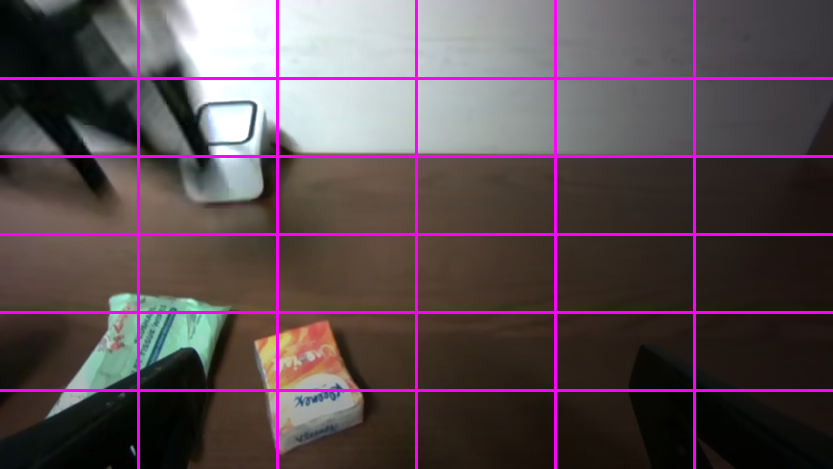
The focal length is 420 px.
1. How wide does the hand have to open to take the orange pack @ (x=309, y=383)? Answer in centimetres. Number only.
4.9
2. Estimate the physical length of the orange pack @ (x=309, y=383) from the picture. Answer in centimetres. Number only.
7.0
